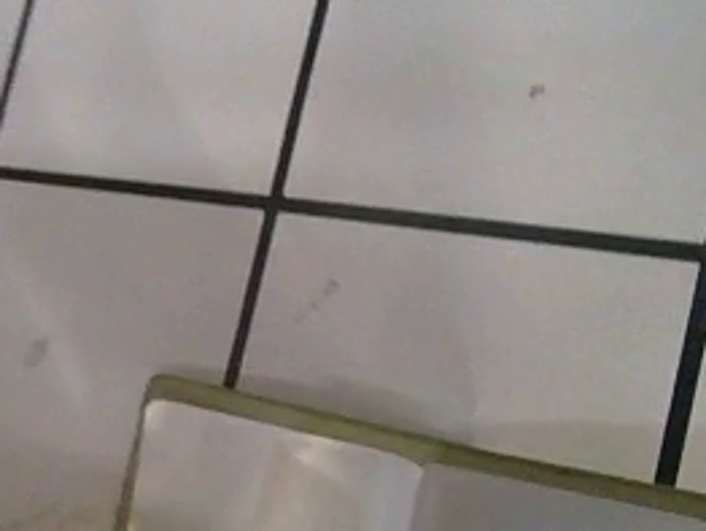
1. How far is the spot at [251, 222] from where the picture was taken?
26.1 cm.
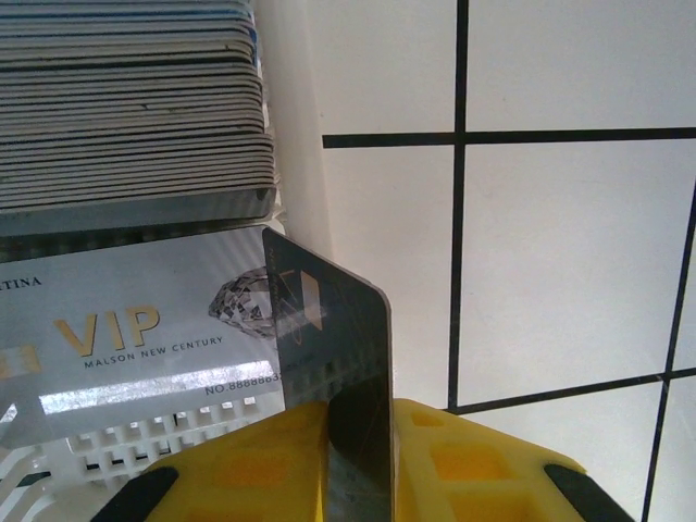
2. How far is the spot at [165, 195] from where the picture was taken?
7.1 cm.
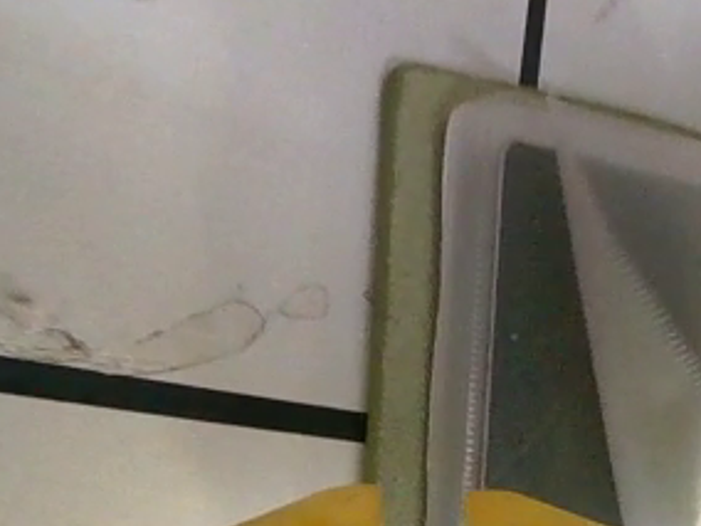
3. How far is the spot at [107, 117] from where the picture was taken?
11.8 cm.
